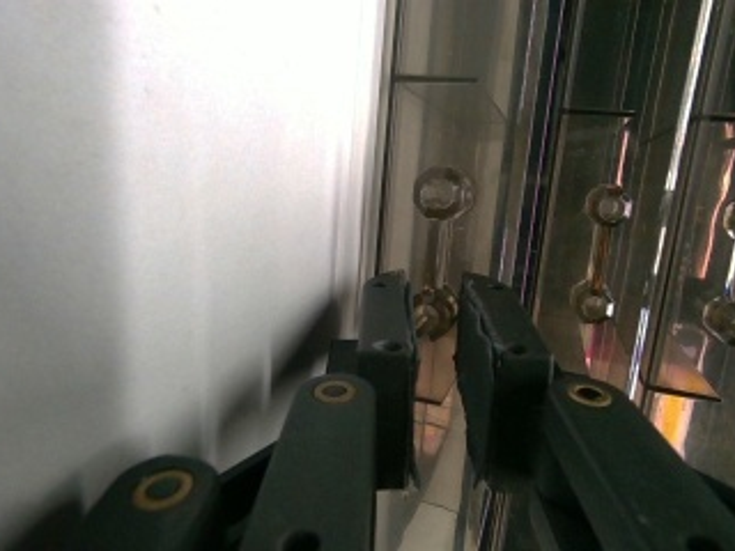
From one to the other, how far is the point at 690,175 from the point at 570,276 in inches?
1.48

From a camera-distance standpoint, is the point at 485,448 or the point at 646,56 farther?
the point at 646,56

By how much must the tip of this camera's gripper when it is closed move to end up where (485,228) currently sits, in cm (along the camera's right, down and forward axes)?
(1.8, -1.9, 1.5)

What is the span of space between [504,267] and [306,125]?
73mm

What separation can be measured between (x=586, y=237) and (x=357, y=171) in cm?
6.6

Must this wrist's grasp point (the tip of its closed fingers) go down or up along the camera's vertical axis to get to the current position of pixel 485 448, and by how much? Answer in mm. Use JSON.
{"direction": "down", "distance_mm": 18}

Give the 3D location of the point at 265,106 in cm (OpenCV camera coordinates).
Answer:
(-1.4, -2.4, 7.1)

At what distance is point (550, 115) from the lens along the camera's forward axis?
12.8 cm

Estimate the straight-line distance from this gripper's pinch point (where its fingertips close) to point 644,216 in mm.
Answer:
64

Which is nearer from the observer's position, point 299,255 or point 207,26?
point 207,26

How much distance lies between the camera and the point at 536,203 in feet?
0.435

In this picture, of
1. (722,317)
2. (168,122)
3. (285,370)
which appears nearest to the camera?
(168,122)

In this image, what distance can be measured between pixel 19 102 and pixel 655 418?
149 millimetres

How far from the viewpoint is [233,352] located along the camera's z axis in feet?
0.235

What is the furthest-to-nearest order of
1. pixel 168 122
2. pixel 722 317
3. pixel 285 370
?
pixel 722 317 → pixel 285 370 → pixel 168 122

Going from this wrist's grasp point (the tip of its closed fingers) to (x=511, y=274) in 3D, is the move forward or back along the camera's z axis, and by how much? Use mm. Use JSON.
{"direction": "forward", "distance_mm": 23}

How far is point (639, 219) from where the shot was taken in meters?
0.127

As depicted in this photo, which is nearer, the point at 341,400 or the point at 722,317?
the point at 341,400

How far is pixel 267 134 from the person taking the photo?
7.2 cm

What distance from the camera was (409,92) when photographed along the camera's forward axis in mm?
117

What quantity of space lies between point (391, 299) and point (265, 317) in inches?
0.86

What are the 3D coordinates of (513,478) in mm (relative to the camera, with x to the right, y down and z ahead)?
(21, 29, 70)

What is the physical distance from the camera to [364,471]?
0.158 ft

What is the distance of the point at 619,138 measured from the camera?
125 millimetres

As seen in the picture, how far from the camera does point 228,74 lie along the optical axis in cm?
6.2

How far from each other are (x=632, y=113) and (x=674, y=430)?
0.275 feet

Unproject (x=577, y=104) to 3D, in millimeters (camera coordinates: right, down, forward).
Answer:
(54, -44, 127)
